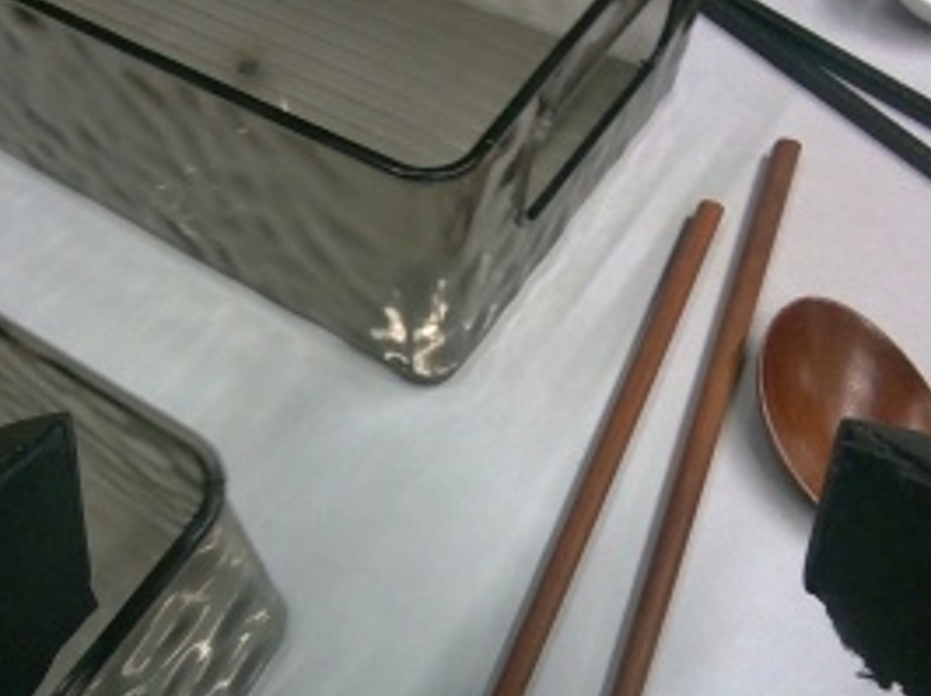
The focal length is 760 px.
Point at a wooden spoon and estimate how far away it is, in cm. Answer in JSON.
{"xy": [834, 375], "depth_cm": 18.4}
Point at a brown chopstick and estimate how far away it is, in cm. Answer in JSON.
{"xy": [733, 327], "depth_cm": 20.5}
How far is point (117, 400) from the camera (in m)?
0.120
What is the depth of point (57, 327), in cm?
22.4
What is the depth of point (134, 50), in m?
0.161
